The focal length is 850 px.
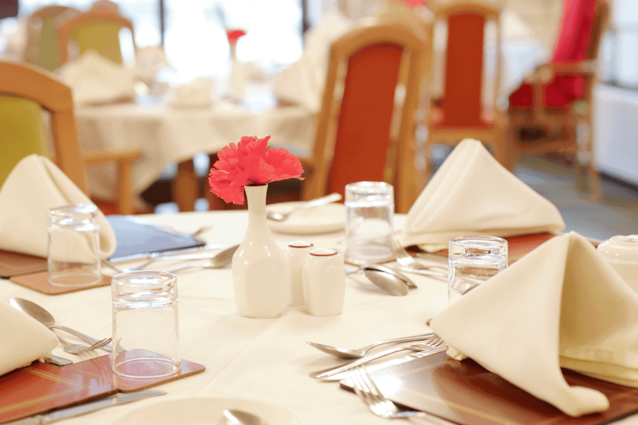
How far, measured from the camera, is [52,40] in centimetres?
525

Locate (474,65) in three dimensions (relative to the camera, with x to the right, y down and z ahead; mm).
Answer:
(817, -776, 4481)

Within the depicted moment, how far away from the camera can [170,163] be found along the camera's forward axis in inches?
112

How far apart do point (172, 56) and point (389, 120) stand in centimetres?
518

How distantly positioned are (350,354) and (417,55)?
1751 mm

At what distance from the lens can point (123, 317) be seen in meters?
0.85

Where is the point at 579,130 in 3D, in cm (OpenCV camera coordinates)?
(177, -56, 583)

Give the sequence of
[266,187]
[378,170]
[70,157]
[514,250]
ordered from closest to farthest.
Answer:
[266,187] → [514,250] → [70,157] → [378,170]

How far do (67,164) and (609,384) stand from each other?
1.27 m

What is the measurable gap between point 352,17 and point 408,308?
21.0ft

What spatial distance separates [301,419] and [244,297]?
0.30 meters

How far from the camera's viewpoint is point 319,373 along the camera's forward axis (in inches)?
32.7

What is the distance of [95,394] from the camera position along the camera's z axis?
2.50 ft

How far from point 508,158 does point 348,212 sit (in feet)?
13.5

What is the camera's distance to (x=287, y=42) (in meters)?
7.57

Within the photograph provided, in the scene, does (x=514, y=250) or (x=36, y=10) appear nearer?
(x=514, y=250)

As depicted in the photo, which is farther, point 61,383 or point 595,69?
point 595,69

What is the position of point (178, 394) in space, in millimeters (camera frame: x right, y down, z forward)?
(-131, 169, 786)

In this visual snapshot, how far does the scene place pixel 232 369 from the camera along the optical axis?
85 centimetres

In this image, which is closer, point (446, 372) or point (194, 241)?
point (446, 372)

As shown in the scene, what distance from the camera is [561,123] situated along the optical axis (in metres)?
5.20

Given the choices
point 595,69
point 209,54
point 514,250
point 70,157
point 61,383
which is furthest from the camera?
point 209,54

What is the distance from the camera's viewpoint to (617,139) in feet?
17.7
